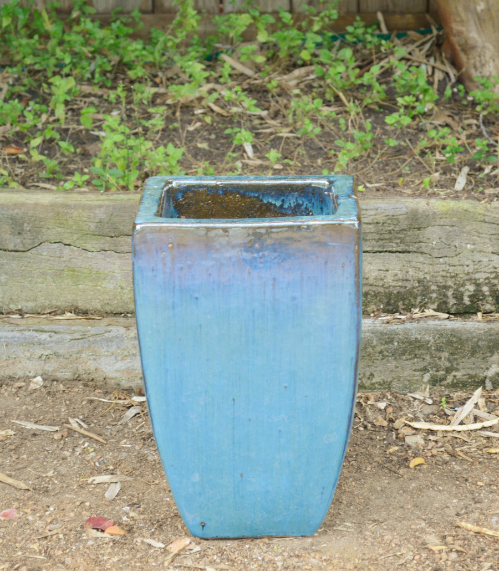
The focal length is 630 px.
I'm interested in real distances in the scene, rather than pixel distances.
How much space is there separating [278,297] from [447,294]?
134cm

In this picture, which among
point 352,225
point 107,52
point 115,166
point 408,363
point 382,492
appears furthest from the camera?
point 107,52

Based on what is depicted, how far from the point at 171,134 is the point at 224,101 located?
1.35 feet

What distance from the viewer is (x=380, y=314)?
252cm

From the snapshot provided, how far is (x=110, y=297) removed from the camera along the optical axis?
2.57 metres

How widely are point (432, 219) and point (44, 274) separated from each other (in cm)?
157

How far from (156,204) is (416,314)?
1338 millimetres

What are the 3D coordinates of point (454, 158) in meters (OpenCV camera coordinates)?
(0.98, -0.60, 2.99)

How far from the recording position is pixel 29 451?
6.89ft

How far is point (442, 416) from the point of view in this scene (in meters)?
2.29

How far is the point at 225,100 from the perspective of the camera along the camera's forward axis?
3.40 m

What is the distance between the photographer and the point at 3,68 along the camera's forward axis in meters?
3.71

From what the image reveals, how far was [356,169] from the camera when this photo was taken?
9.81 feet

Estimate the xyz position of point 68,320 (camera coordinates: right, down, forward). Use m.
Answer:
(-0.73, 0.14, 2.54)

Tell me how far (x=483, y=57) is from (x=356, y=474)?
7.83 ft

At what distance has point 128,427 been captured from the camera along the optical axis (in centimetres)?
226

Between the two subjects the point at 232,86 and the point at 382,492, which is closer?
the point at 382,492

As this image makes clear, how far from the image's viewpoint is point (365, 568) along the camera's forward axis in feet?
5.16

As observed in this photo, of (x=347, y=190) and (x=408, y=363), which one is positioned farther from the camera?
(x=408, y=363)

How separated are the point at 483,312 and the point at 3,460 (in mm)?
1864

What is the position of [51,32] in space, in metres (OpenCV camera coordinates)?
(-1.11, -1.41, 3.52)

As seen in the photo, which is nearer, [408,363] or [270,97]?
[408,363]

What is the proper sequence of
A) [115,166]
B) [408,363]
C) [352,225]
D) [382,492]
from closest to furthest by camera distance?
[352,225] → [382,492] → [408,363] → [115,166]
